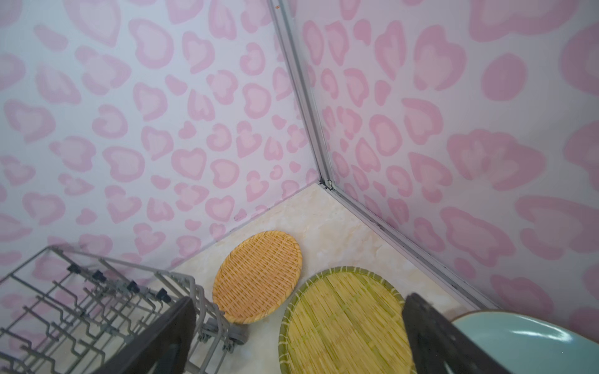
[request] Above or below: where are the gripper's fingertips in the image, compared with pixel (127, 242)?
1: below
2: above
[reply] 1
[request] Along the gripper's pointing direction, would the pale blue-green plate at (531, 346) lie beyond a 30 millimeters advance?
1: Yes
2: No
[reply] 1
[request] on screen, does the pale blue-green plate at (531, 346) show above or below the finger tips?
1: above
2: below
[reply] 2
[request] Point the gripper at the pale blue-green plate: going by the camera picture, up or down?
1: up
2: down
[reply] 2
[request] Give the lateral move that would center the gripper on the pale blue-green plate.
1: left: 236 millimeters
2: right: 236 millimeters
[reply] 2
